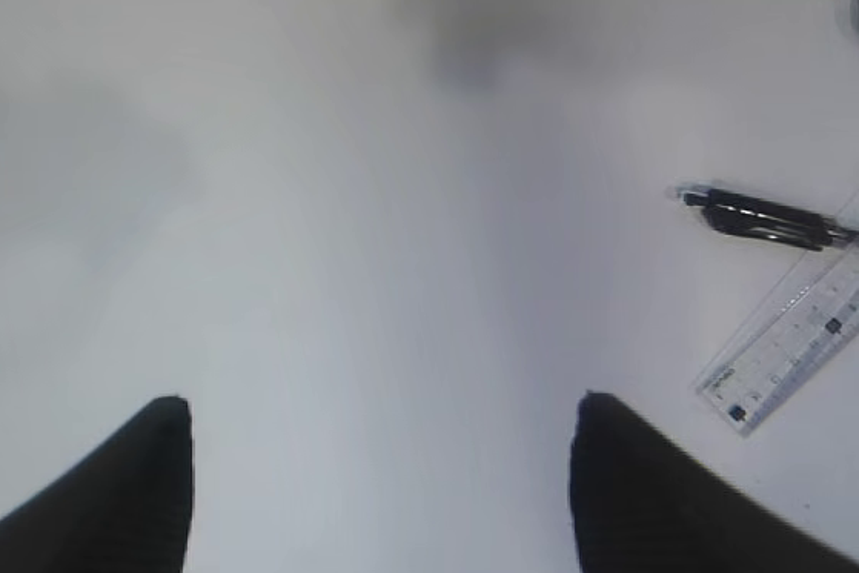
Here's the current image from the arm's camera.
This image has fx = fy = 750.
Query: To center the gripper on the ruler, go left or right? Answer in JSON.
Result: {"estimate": "right"}
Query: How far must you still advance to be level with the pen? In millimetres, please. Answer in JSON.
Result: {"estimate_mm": 182}
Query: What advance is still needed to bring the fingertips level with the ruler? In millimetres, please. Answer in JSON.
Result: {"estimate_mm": 168}
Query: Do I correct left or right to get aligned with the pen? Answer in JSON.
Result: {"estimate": "right"}
